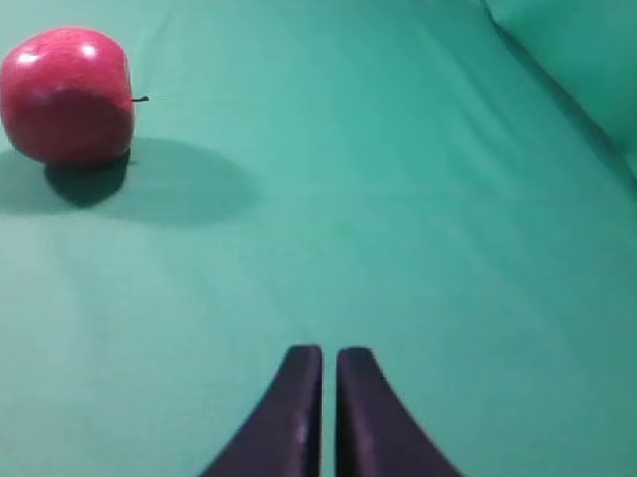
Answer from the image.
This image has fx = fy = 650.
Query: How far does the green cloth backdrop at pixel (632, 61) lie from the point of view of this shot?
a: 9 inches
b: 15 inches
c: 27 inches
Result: b
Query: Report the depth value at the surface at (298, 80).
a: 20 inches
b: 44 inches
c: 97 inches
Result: a
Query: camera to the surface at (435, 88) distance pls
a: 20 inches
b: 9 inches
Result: a
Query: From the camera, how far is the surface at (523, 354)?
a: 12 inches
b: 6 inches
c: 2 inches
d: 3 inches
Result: a
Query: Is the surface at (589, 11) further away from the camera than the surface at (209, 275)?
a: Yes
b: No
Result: a
